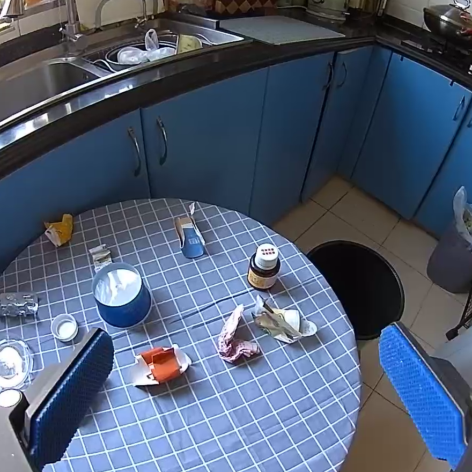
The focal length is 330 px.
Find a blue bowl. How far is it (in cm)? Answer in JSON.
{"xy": [122, 293], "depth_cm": 40.5}
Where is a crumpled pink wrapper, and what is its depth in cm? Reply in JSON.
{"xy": [235, 344], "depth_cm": 41.6}
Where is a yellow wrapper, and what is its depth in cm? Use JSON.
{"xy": [58, 227], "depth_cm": 51.0}
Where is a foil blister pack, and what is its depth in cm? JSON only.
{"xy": [18, 304], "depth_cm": 40.9}
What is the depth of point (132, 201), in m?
0.586
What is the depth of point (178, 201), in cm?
59.7
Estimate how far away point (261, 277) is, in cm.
46.2
